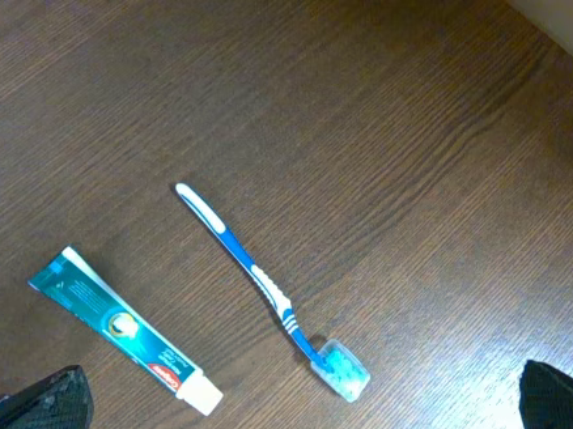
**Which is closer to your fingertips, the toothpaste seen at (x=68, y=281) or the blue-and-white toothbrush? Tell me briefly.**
It's the blue-and-white toothbrush.

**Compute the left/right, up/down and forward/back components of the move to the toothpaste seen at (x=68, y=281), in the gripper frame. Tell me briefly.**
You'd move 0.149 m left, 0.073 m down and 0.167 m forward.

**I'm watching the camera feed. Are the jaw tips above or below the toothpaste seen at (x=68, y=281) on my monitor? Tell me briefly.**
In the frame, the jaw tips are below the toothpaste seen at (x=68, y=281).

